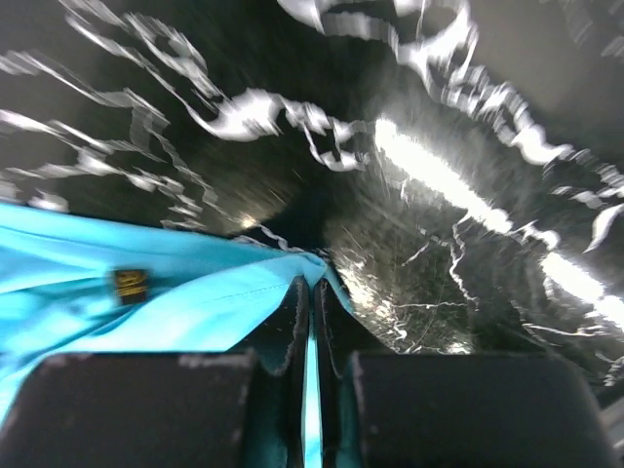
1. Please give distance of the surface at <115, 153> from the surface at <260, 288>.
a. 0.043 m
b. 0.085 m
b. 0.085 m
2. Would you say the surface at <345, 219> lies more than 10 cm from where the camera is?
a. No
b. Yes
b. Yes
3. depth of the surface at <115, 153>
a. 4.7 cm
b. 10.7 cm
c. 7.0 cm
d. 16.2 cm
d. 16.2 cm
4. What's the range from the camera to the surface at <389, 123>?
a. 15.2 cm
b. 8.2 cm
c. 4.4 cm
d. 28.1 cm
a. 15.2 cm
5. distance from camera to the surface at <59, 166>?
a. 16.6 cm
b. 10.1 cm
a. 16.6 cm
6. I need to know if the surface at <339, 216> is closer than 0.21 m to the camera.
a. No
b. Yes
b. Yes
